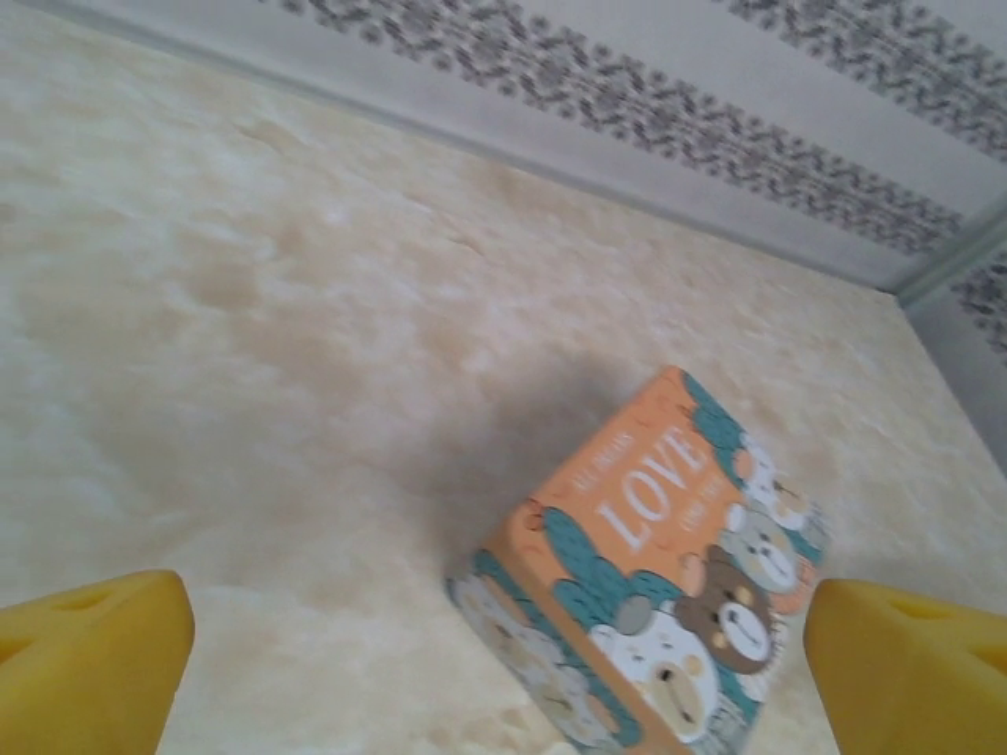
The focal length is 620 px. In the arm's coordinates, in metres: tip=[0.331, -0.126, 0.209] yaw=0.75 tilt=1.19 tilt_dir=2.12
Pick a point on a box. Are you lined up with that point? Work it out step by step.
Box: at (641, 590)
Where the gripper would land if lowered straight down: below the picture
Error right in the picture: about 0.129 m
Error up in the picture: about 0.066 m
Picture right, in the arm's axes = (cos(yaw), sin(yaw)) = (cos(0.75), sin(0.75)) = (0.732, 0.682)
Picture up, in the arm's axes = (-sin(yaw), cos(yaw)) = (-0.682, 0.732)
Move = error right * picture right + error up * picture up = 0.129 * (0.732, 0.682) + 0.066 * (-0.682, 0.732) = (0.049, 0.136) m
Goal = tip + move = (0.331, -0.126) + (0.049, 0.136) = (0.380, 0.010) m
Length of the move = sqrt(0.049^2 + 0.136^2) = 0.145 m
Lined up (within 0.02 m)? 0.145 >= 0.02, so no
